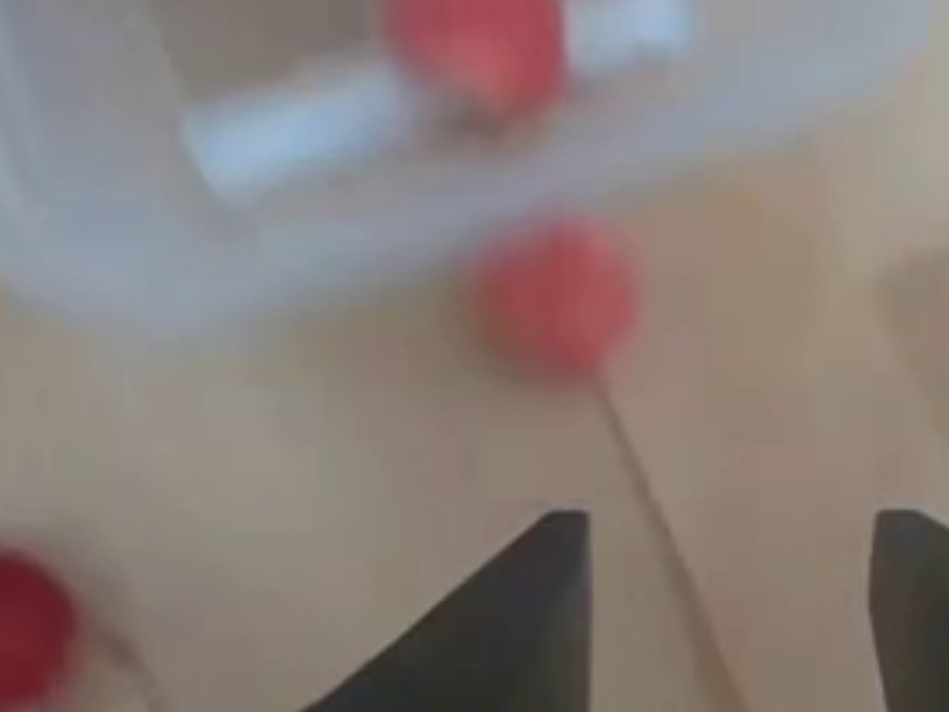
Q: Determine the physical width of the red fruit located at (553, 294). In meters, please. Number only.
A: 0.026
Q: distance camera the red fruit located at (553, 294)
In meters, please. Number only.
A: 0.164
